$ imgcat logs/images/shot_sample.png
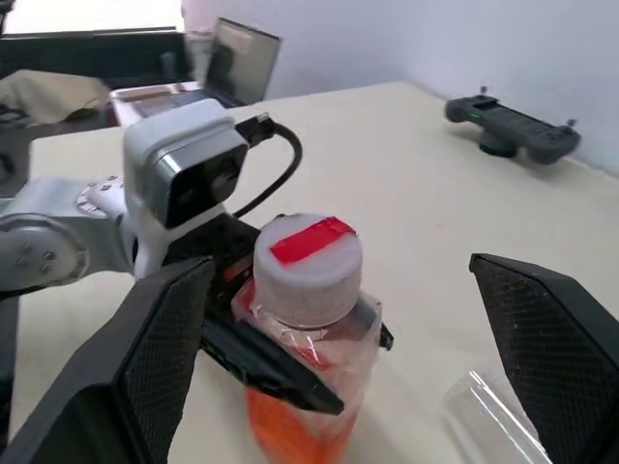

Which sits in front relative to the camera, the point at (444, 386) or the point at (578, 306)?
point at (578, 306)

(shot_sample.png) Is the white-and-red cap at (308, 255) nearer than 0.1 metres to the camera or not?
No

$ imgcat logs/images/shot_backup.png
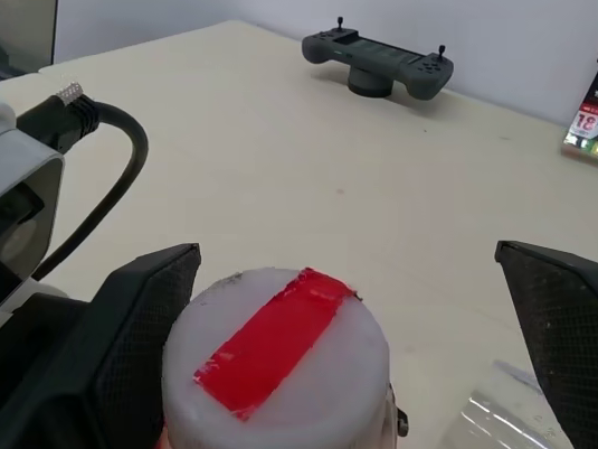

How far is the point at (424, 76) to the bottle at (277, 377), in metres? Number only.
0.528

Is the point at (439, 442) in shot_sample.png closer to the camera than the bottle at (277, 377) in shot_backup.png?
No

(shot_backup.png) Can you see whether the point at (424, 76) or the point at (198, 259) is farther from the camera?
point at (424, 76)

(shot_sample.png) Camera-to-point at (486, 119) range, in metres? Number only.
0.597

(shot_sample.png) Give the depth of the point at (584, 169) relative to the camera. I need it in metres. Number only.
0.583

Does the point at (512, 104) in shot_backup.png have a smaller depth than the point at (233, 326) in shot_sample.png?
No

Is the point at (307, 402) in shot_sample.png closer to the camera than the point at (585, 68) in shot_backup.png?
Yes

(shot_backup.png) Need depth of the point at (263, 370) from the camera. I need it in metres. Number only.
0.068

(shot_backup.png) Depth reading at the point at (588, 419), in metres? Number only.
0.070

